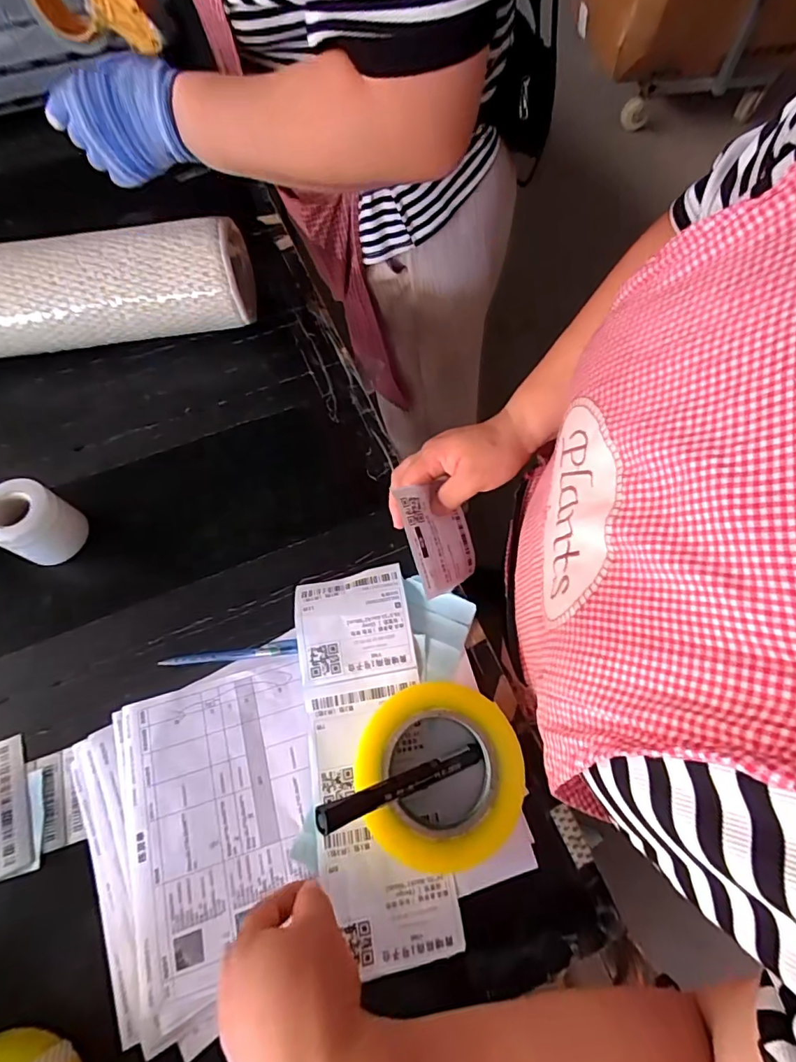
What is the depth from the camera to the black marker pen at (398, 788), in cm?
36.5
